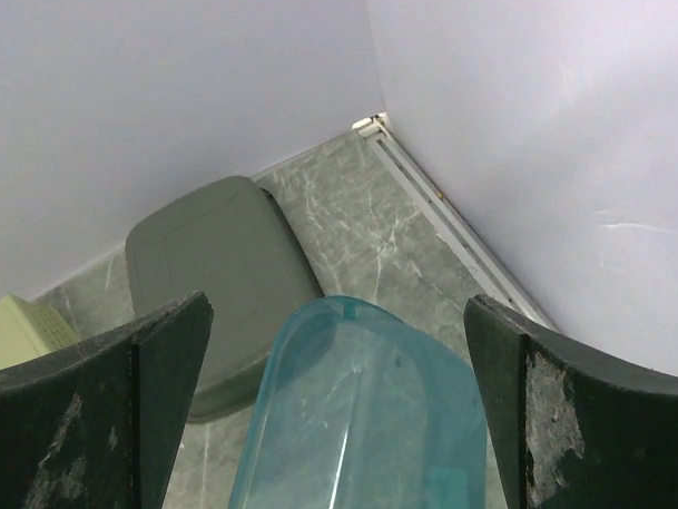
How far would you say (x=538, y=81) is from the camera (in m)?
0.36

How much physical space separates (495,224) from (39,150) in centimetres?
61.6

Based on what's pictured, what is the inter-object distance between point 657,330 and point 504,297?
0.659 feet

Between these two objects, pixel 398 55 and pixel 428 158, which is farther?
pixel 428 158

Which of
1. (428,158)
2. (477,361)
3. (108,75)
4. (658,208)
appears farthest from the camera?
(428,158)

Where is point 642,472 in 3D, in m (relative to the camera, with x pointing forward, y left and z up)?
(0.064, -0.045, -0.033)

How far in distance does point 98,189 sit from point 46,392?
685 millimetres

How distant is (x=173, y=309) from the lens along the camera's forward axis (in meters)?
0.12

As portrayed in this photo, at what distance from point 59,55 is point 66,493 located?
0.59 m

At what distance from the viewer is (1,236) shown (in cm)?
65.1

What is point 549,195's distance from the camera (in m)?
0.43

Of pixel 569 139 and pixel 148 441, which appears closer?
pixel 148 441

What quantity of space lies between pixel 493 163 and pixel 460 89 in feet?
0.31

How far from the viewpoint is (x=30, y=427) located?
6.5 cm

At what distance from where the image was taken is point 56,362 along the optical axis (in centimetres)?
8.5

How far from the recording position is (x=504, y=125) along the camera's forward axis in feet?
1.46

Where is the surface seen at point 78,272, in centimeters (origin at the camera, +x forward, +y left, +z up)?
(75.1, 44.1, -3.0)

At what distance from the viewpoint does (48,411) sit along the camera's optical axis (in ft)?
0.23

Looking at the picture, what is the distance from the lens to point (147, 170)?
2.218ft

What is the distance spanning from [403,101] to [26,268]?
656mm

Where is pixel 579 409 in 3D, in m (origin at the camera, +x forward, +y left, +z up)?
(0.078, -0.044, -0.028)

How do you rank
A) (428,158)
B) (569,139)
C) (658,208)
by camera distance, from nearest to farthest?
(658,208) → (569,139) → (428,158)

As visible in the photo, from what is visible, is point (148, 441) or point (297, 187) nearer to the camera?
point (148, 441)
